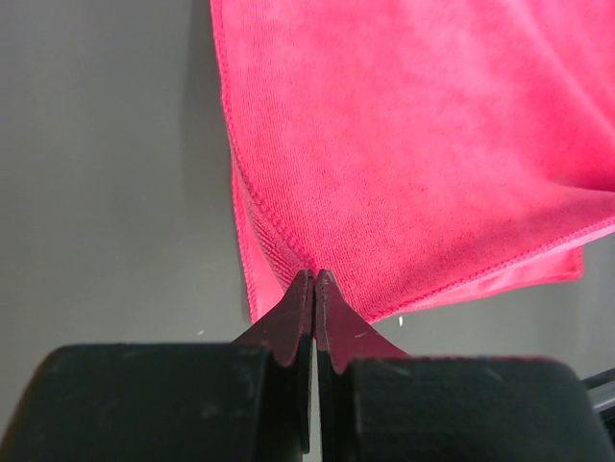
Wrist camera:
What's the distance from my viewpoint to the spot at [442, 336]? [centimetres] Maybe 29.7 cm.
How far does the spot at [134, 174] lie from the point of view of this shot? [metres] 0.191 m.
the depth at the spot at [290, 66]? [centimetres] Somewhere near 19.9 cm.
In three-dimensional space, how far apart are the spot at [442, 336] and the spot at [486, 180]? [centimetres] Around 13.1 cm, point to point.
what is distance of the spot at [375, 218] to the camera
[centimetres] Maybe 21.1 cm.
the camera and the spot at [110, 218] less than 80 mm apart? nope
